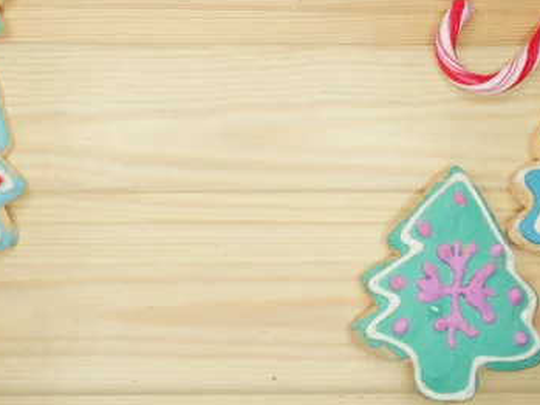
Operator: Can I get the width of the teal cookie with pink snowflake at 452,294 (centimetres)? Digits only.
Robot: 7.7
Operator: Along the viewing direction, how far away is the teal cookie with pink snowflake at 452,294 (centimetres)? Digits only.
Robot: 52.4
